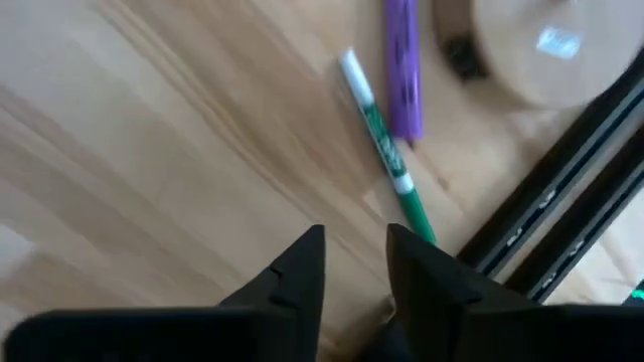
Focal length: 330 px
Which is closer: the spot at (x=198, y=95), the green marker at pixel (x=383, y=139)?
the spot at (x=198, y=95)
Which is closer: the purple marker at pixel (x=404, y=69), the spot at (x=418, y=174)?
the purple marker at pixel (x=404, y=69)
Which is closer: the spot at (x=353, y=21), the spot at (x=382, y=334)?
the spot at (x=353, y=21)
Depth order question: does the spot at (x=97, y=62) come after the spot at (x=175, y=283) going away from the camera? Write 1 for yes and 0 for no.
0
